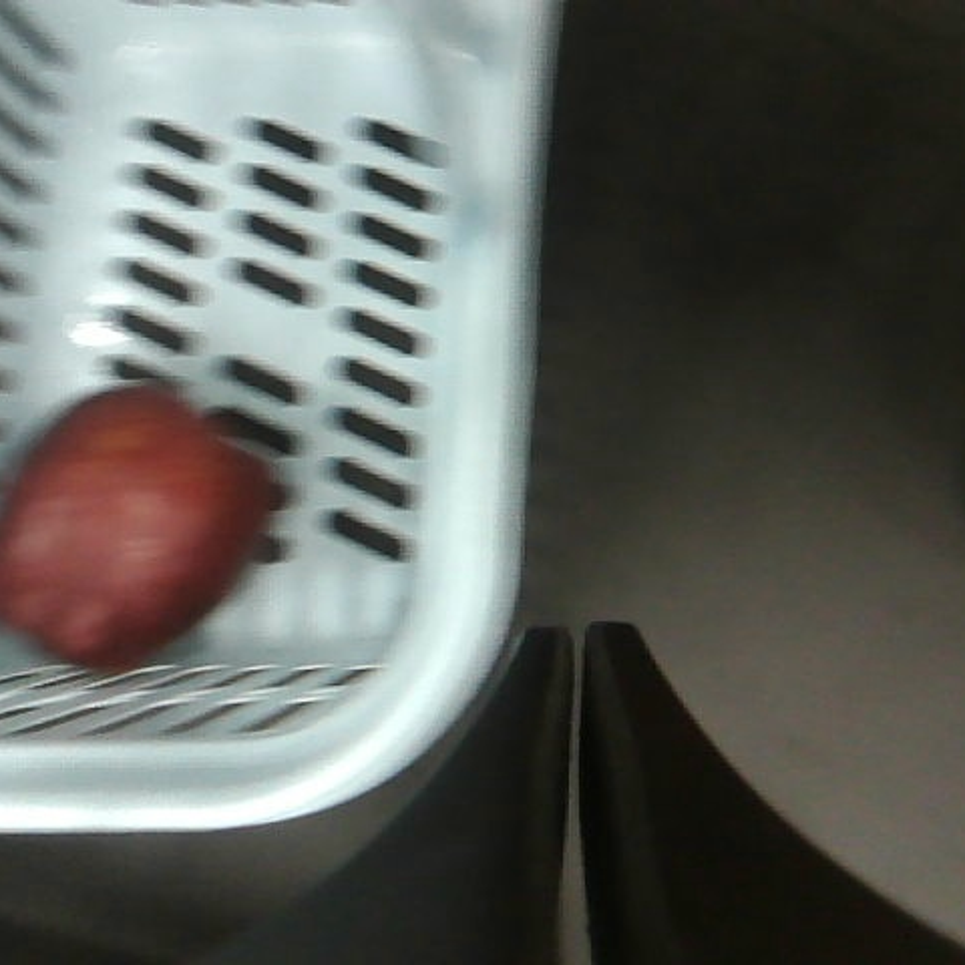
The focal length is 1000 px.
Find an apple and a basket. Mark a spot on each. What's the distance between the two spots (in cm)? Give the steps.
Apple: at (121, 523), depth ~ 28.1 cm
Basket: at (487, 304), depth ~ 22.0 cm
Gap in the image plane ~ 12.1 cm
Depth gap = 28.1 - 22.0 = 6.1 cm
Straight-line distance = sqrt(gap in the image plane**2 + depth gap**2) = sqrt(12.1**2 + 6.1**2) = 13.6 cm
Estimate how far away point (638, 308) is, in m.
0.36
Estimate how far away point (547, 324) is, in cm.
36.2
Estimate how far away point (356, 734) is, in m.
0.20
